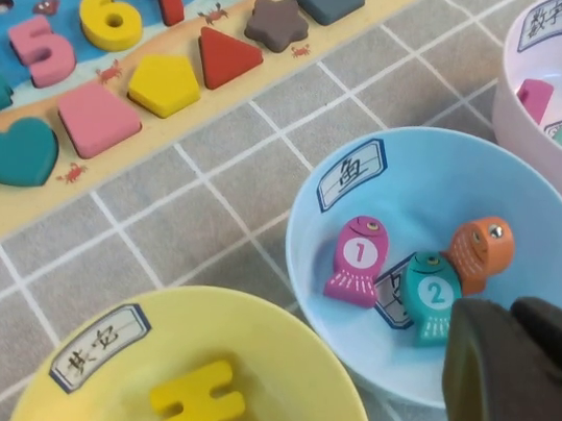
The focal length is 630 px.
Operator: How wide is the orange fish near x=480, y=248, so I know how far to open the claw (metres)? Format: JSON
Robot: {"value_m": 0.029}
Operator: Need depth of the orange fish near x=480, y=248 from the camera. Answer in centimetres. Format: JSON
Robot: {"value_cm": 25.9}
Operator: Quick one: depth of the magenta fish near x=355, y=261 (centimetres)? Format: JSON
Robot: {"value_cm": 27.6}
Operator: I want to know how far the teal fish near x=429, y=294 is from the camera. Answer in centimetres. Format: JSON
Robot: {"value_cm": 27.2}
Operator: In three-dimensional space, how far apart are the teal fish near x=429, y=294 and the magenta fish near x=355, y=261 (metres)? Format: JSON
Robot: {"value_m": 0.034}
